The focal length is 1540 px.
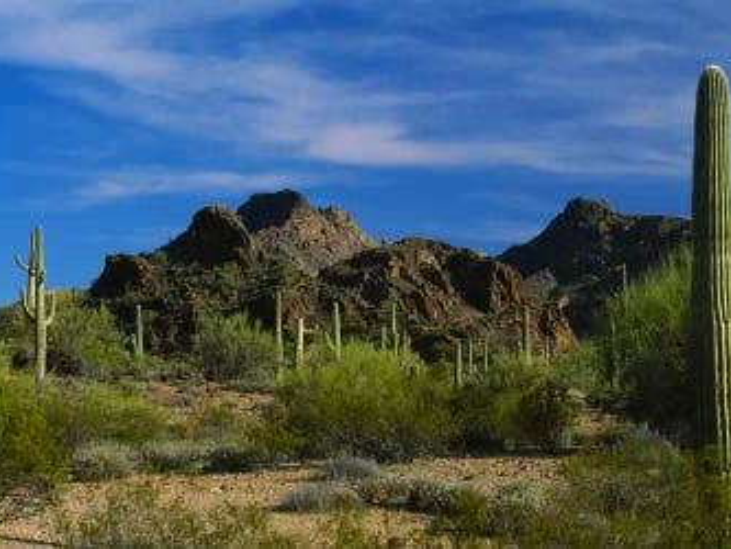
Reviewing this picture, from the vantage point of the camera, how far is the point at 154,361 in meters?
45.8

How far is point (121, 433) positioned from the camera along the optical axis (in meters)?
20.1

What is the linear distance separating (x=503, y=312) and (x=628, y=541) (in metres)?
66.3

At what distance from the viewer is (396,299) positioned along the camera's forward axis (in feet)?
225

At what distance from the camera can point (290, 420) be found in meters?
20.9

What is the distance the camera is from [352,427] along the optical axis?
19914mm

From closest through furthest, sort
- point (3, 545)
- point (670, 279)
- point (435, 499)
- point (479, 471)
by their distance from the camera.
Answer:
1. point (3, 545)
2. point (435, 499)
3. point (479, 471)
4. point (670, 279)

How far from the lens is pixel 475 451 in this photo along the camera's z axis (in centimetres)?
2162

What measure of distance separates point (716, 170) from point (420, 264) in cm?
6242

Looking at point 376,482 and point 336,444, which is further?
point 336,444

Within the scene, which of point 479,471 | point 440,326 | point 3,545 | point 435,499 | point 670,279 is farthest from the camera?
point 440,326

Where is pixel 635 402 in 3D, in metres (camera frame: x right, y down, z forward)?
(3.90, 1.86, 22.68)

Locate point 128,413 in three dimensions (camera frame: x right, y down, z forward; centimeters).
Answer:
(-314, 185, 2028)

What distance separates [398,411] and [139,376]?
68.5 feet

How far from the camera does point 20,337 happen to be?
43159 mm

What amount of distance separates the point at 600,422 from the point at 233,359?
19.4m

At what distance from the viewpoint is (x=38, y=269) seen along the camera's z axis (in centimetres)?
3152

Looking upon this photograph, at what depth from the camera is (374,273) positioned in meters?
71.1

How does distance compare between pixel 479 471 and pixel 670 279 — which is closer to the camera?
pixel 479 471

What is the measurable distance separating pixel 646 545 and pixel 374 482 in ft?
23.6

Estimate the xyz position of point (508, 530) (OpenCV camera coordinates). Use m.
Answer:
(0.96, 1.73, 10.49)

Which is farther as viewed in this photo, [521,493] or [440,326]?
[440,326]

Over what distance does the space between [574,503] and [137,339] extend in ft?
127
